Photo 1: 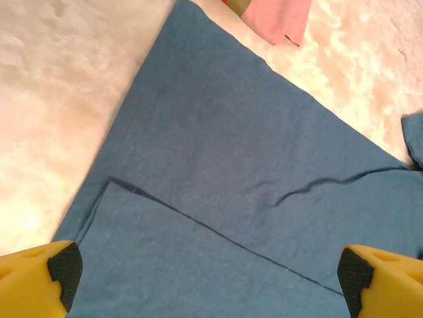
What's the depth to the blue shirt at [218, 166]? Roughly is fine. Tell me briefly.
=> Estimated at 25 cm.
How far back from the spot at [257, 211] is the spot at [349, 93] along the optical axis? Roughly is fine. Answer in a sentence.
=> The spot at [349, 93] sits 8 cm further back.
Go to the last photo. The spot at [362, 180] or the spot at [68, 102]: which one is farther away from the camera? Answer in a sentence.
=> The spot at [362, 180] is more distant.
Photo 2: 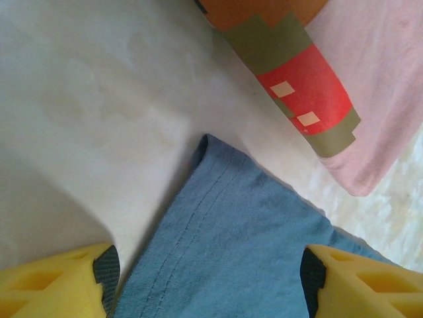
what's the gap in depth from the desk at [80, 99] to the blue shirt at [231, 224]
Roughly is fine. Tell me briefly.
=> Roughly 4 cm.
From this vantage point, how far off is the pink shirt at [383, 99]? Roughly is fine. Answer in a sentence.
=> It's about 12 cm away.
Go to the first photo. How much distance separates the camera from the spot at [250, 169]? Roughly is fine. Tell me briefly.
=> Depth: 27 cm.
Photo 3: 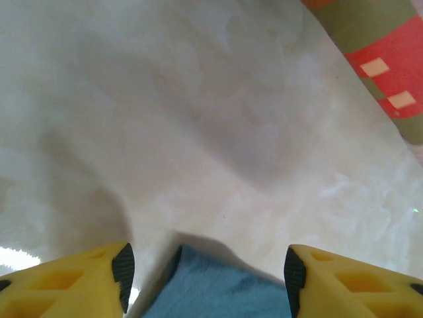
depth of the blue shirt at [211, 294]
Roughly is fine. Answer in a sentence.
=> The blue shirt at [211, 294] sits about 11 cm away.
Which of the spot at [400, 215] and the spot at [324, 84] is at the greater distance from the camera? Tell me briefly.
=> The spot at [400, 215].
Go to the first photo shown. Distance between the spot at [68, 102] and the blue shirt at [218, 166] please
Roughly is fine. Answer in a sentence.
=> I get 14 cm.
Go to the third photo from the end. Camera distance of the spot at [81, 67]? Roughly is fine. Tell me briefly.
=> Approximately 21 cm.
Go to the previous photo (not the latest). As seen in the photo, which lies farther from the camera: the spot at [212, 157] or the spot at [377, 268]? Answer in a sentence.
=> I'd go with the spot at [212, 157].
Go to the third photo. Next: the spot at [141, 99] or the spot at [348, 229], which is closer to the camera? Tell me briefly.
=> The spot at [141, 99].
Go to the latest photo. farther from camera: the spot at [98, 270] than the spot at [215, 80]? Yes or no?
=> No
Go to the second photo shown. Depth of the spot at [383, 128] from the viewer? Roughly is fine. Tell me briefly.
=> 14 cm.
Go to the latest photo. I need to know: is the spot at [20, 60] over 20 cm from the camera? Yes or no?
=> No
